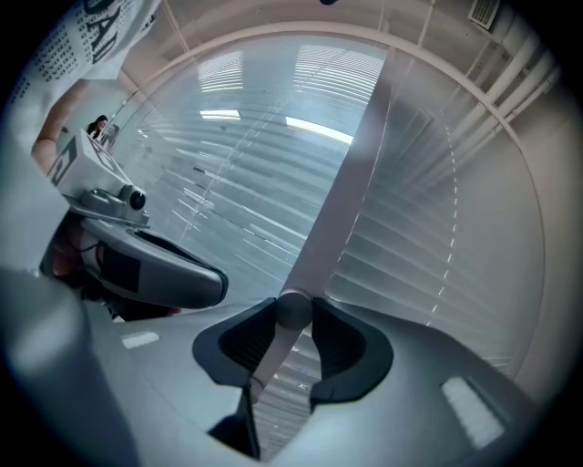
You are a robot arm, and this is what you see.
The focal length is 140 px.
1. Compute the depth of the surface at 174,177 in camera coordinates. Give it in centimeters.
approximately 20.3 cm
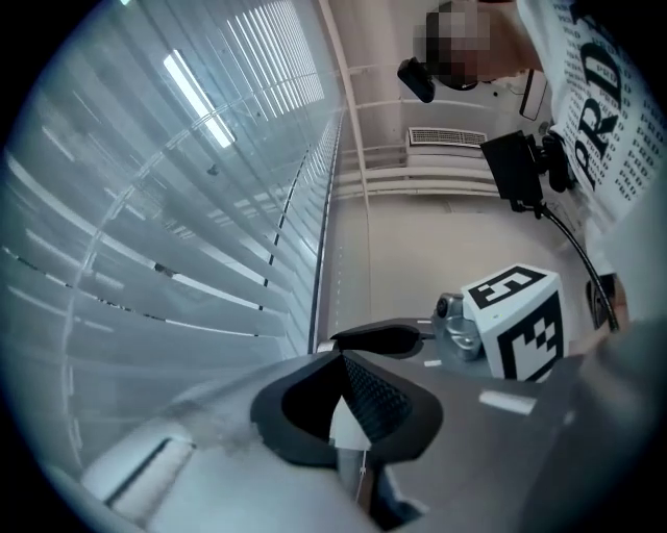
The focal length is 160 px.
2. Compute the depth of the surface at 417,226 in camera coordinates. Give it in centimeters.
approximately 156.4 cm
